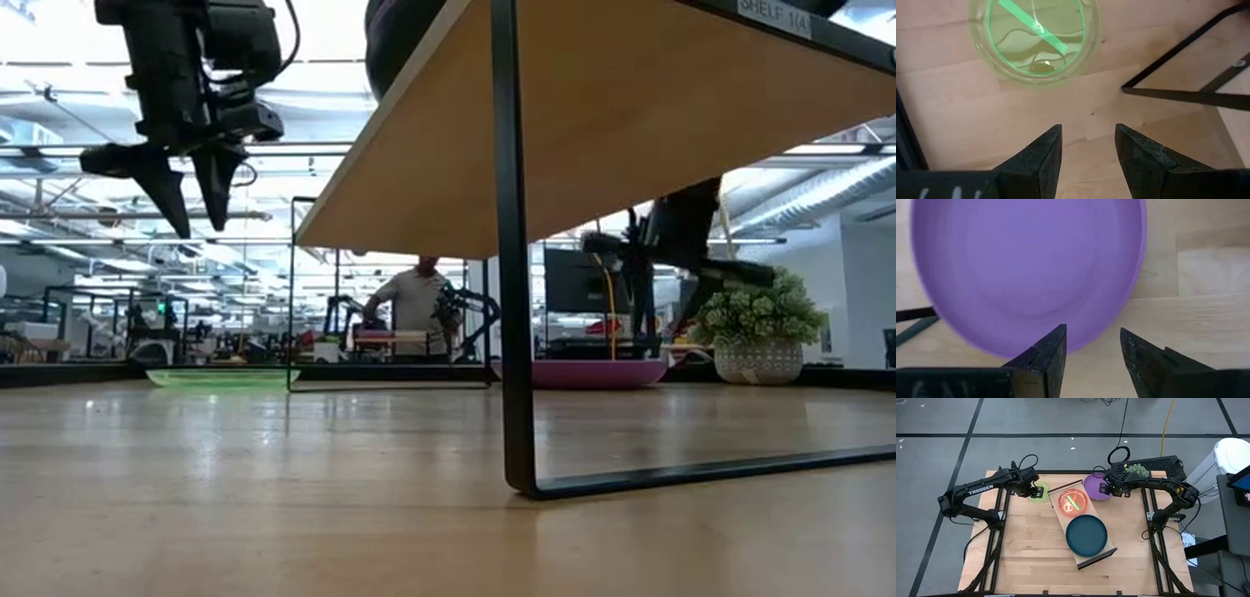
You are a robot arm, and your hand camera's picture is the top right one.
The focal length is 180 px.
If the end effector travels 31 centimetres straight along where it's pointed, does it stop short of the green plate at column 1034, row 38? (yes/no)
No

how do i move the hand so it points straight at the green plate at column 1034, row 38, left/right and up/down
Approximately 6.2 centimetres left and 5.3 centimetres up.

